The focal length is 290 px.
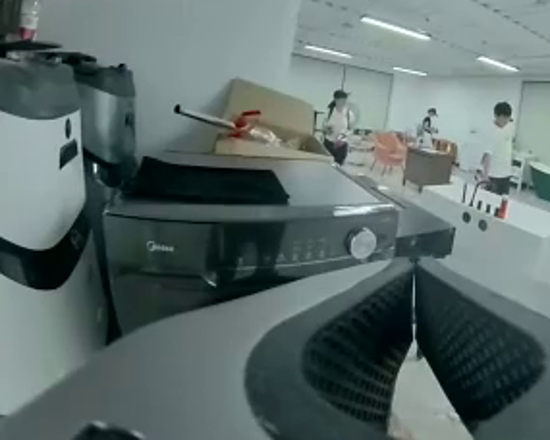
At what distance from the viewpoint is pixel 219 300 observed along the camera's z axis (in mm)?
634

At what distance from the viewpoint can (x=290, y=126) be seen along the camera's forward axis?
184.6 centimetres

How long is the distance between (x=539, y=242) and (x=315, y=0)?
4.296m

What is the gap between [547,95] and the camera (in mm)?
3456

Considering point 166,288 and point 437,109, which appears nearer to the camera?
point 166,288

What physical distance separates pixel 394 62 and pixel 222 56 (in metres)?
4.427

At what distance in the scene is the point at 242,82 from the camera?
180.0 centimetres

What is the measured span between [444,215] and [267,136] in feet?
7.307

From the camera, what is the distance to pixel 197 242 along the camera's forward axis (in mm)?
580

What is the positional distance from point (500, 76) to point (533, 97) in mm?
834

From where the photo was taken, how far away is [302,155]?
1.299 meters

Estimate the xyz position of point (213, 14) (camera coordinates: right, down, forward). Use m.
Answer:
(-0.478, -1.180, 1.599)

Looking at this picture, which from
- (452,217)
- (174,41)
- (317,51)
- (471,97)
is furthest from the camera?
(317,51)

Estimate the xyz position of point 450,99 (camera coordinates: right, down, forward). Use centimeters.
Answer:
(336.5, -227.9, 470.1)

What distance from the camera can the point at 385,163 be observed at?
519.6 centimetres

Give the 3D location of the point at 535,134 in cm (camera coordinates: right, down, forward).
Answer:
(479.2, -132.4, 385.9)

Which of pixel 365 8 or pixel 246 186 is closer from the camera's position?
pixel 246 186

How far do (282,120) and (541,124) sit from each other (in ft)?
17.274

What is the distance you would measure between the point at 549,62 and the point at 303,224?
554.6 cm

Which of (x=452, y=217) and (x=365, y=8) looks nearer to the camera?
(x=452, y=217)

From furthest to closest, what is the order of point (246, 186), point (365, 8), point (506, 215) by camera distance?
point (365, 8) > point (506, 215) > point (246, 186)

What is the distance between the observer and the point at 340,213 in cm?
63.3

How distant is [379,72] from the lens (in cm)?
529.3
